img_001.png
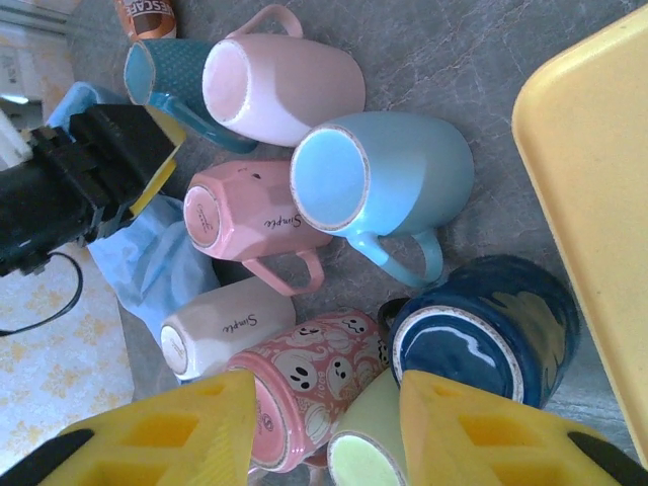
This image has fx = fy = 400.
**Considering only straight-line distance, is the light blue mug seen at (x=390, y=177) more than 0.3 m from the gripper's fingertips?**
no

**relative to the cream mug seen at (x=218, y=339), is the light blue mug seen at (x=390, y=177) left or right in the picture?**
right

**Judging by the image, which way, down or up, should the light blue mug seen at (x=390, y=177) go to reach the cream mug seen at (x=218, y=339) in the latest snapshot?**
down

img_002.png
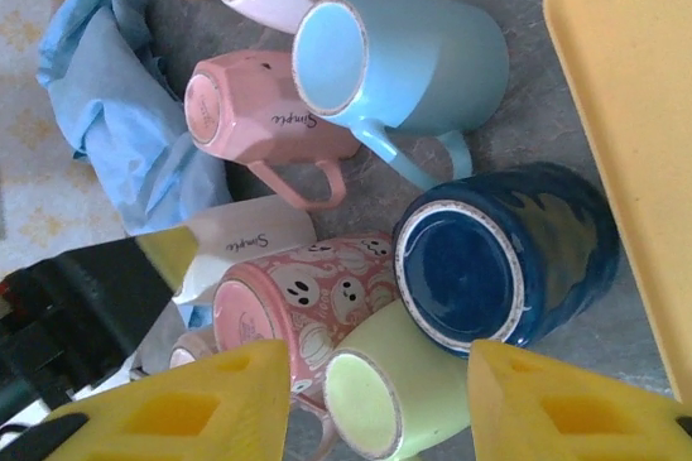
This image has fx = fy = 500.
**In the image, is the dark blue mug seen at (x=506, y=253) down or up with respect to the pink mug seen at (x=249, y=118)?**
down

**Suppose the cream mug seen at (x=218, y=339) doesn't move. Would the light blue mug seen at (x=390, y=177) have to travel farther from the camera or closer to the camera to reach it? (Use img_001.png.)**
farther

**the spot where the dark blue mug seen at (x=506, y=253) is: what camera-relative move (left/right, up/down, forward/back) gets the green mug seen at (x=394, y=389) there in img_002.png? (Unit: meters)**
0.045 m right, 0.070 m up and 0.031 m back

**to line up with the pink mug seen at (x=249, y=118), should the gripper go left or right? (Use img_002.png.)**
left

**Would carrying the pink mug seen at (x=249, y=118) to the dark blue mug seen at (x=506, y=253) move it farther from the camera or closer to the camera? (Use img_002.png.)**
closer

